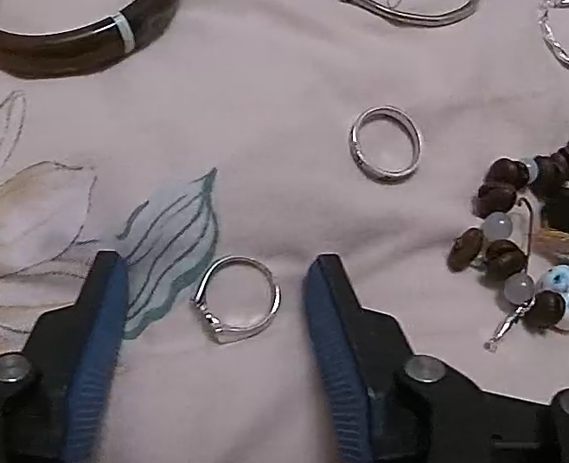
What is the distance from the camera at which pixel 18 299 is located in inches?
4.06

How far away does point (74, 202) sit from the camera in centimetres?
11.6

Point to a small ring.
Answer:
(238,300)

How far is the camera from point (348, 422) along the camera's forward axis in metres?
0.088

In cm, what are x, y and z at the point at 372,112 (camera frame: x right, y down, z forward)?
(2.4, -3.2, 14.1)

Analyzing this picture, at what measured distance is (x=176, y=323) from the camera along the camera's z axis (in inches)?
4.22

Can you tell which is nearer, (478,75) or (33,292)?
(33,292)

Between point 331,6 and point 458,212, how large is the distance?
8.1 centimetres

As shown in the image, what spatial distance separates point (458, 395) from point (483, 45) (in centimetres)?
12.5

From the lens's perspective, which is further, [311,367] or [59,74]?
[59,74]

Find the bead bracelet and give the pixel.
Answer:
(521,257)

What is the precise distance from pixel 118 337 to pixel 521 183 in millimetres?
106

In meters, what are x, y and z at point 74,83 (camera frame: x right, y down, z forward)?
(-0.058, -0.040, 0.135)

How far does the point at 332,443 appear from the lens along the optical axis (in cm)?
10.0

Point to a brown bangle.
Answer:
(72, 9)

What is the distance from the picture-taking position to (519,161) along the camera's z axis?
13.8 cm

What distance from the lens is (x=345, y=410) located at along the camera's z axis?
0.090 metres

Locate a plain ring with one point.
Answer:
[384,144]

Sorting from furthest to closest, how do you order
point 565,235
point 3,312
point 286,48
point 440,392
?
point 286,48 → point 565,235 → point 3,312 → point 440,392

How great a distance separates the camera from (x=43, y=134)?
12.5 centimetres

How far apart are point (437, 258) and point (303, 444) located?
0.052 m
